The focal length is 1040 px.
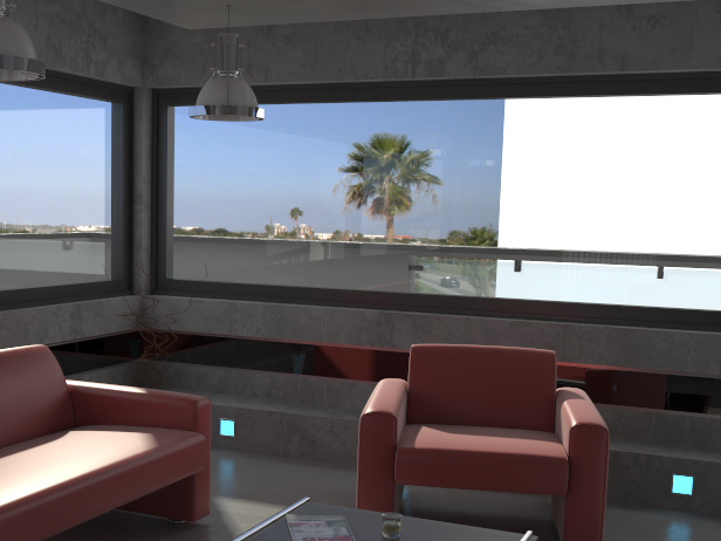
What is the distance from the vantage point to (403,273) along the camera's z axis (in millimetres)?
7002

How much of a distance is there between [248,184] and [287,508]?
12.1 ft

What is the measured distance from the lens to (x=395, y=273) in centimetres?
702

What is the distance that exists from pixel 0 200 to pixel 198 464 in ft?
7.74

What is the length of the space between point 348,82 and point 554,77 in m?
1.35

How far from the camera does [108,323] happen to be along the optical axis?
23.4 ft

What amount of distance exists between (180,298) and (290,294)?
0.83 metres

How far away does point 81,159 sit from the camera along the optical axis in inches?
277

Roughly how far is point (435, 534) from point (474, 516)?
5.78 ft

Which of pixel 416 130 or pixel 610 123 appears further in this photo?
pixel 416 130

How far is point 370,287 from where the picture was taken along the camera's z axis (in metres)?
7.09

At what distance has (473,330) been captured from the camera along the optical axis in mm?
6654

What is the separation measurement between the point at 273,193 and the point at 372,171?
75 cm

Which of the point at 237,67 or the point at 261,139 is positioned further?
the point at 261,139

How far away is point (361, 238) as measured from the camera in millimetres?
7099

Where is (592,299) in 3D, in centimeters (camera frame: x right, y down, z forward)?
(144, 18, 657)

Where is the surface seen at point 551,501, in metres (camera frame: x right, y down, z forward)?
(1.03, 1.25, 5.61)

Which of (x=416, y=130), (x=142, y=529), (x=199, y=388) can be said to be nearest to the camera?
(x=142, y=529)

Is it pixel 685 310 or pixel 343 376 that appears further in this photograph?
pixel 343 376

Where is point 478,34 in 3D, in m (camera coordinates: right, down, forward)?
(0.72, -1.44, 6.57)

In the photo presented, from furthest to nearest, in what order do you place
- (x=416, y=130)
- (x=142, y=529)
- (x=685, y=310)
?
(x=416, y=130) → (x=685, y=310) → (x=142, y=529)

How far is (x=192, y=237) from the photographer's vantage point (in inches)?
298

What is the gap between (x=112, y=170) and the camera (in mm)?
7382
